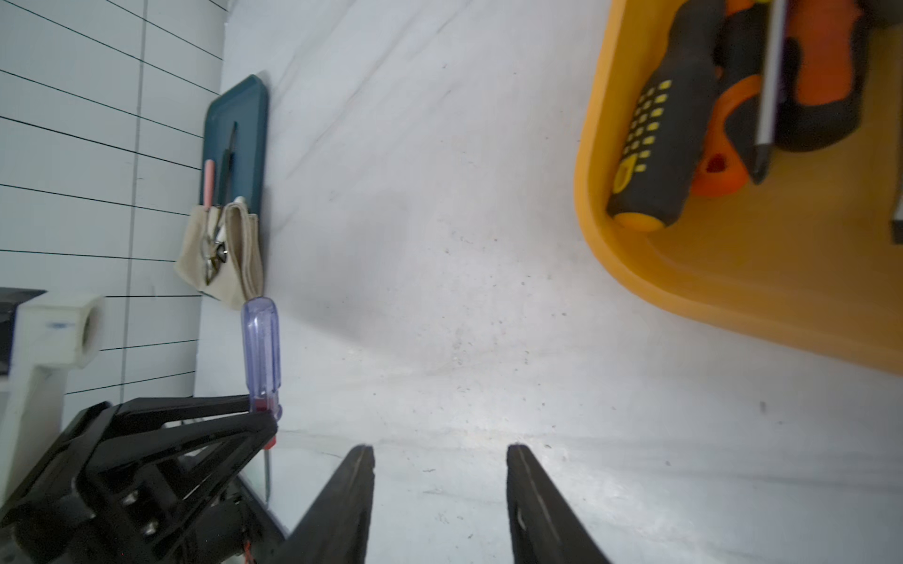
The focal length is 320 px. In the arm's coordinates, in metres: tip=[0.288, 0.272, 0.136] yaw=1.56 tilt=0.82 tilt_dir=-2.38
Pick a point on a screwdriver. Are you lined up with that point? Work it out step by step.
Screwdriver: at (672, 112)
Going straight down, the gripper lands at: (562, 388)
Gap right in the picture ≈ 0.060 m
Gap up in the picture ≈ 0.118 m
Picture right, in the arm's axes = (cos(yaw), sin(yaw)) = (cos(1.56), sin(1.56)) = (0.011, 1.000)
Picture up, in the arm's axes = (-sin(yaw), cos(yaw)) = (-1.000, 0.011)
Move = gap right × picture right + gap up × picture up = 0.060 × (0.011, 1.000) + 0.118 × (-1.000, 0.011) = (-0.117, 0.061) m
Goal = tip + move = (0.288, 0.272) + (-0.117, 0.061) = (0.171, 0.333) m
Length of the move = √((-0.117)² + 0.061²) = 0.132 m
Lined up (within 0.02 m)? 0.132 ≥ 0.02, so no
